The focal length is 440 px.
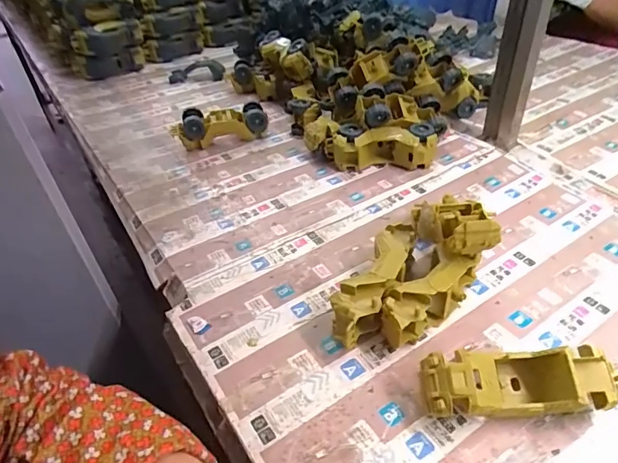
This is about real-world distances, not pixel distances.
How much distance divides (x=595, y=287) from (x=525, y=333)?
0.396ft

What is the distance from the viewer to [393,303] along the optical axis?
44.7 cm

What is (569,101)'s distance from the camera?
890 millimetres

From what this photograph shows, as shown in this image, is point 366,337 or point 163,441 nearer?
point 163,441

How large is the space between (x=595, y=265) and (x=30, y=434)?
601 millimetres

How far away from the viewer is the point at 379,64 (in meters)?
0.772

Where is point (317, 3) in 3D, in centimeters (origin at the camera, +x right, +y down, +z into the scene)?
(2.1, -55.0, 108.6)

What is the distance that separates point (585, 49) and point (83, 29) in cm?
131.0

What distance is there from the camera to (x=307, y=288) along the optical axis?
1.763ft

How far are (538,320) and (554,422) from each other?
12.1 cm

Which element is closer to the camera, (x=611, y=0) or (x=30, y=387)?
(x=30, y=387)

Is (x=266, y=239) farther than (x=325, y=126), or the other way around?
(x=325, y=126)

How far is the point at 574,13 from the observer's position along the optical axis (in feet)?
3.968

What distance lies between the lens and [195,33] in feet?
4.694

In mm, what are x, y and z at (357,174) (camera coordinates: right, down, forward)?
(80, -94, 733)

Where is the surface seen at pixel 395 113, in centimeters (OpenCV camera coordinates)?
(15.5, -20.9, 79.2)

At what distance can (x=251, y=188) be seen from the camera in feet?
2.400

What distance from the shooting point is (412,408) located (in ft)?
1.334

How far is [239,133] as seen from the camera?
34.01 inches

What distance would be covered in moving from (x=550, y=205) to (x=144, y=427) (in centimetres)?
60.7

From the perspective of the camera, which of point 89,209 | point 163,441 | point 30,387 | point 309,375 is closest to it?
point 163,441

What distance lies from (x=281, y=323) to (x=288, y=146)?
1.448 feet

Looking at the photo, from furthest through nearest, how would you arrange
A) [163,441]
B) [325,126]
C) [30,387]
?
[325,126] > [30,387] > [163,441]
